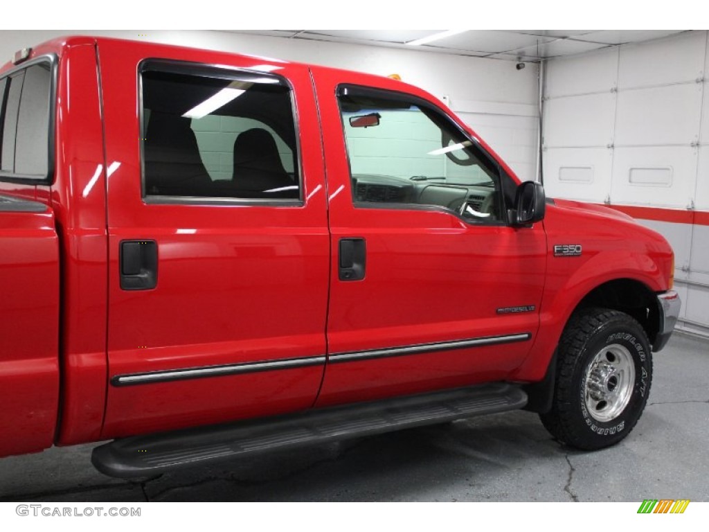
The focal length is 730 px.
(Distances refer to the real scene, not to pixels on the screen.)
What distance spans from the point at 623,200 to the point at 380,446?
5621mm

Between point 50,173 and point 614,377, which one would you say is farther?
point 614,377

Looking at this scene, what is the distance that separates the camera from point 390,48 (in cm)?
887

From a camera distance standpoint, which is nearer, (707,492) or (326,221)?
(326,221)

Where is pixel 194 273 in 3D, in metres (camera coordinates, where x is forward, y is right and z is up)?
(2.85, -0.63, -0.03)

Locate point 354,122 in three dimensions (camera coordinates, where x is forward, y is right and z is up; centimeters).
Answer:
(346, 0, 68)

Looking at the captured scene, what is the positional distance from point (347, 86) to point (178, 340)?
1422 mm

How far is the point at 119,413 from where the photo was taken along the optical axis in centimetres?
285

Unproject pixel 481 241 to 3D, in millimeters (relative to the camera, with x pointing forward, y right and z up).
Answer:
(3633, 633, 122)

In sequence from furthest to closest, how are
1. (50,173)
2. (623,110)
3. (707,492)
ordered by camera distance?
(623,110), (707,492), (50,173)

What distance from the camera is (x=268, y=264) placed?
302 centimetres

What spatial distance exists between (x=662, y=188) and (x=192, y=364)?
6.77 metres

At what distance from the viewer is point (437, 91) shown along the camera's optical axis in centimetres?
930

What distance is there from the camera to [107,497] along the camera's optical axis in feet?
12.0

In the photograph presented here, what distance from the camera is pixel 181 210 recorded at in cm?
287

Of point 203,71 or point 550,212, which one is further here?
point 550,212

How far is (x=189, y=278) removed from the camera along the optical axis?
284 cm

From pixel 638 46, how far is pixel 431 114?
19.2ft

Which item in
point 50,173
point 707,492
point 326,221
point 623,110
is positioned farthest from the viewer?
point 623,110

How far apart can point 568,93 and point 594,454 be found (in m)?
6.35

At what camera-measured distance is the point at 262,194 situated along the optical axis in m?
3.13

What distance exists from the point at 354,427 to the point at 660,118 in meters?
6.37

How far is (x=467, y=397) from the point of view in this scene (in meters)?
3.86
